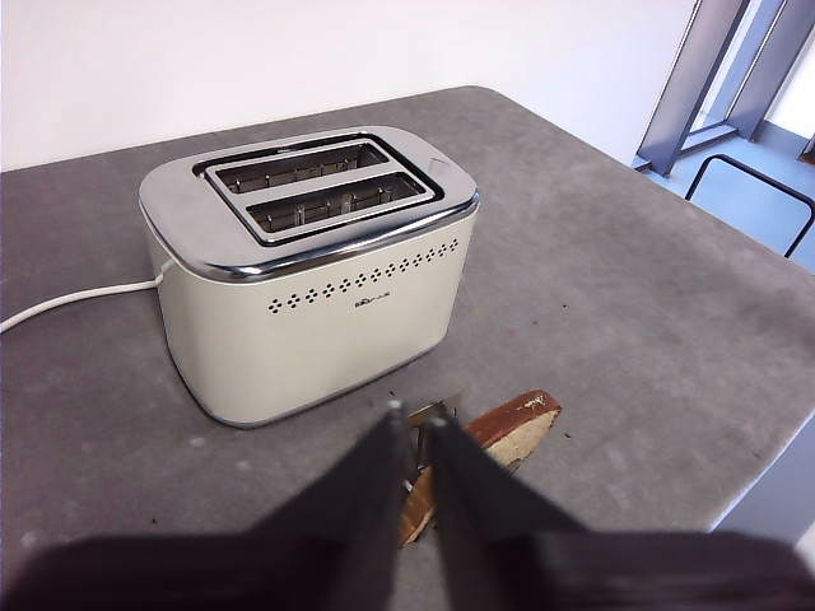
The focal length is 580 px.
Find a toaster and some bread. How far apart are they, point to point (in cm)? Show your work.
Toaster: pixel (312, 273), depth ≈ 38.8 cm
Bread: pixel (510, 424), depth ≈ 37.2 cm
Offset in the image plane ≈ 16.3 cm
Depth offset = 38.8 − 37.2 = 1.6 cm
Distance = √(offset in the image plane² + depth offset²) = √(16.3² + 1.6²) = 16.4 cm
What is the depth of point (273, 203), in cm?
42.3
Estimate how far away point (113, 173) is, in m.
0.722
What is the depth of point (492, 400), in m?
0.550
